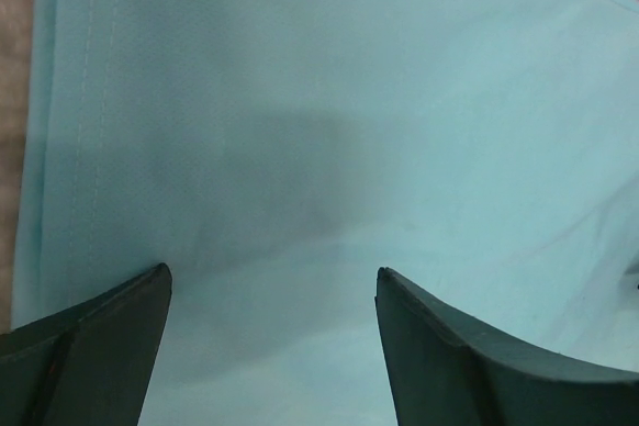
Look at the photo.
| fingertips to the teal cloth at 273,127 | 5.1 cm |
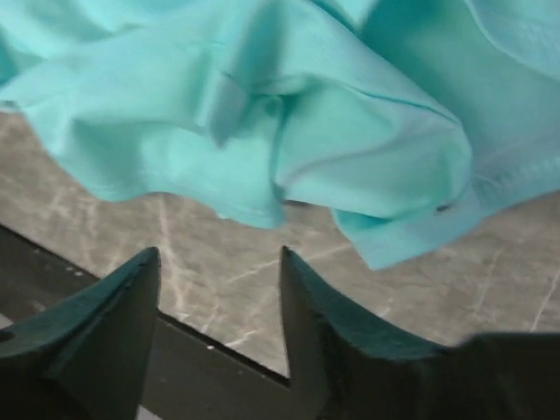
| fingertips to the teal cloth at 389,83 | 8.1 cm |
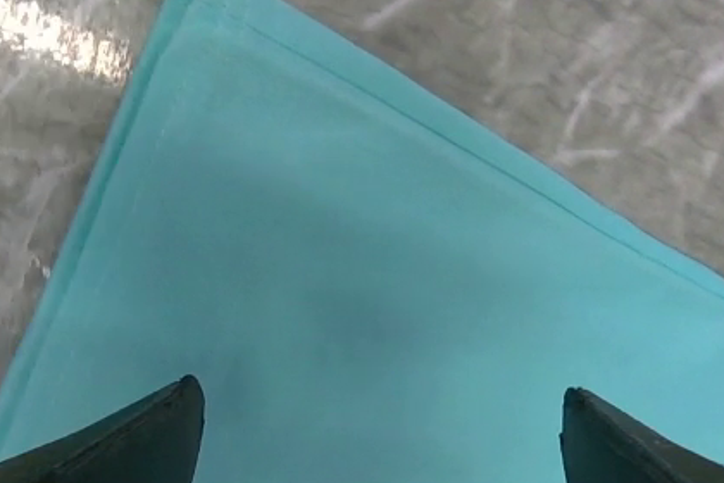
| fingertips to the teal cloth at 383,290 | 8.1 cm |
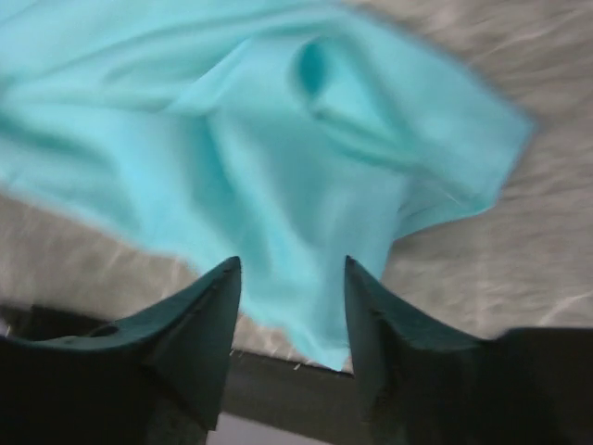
| fingertips to the teal cloth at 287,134 | 12.8 cm |
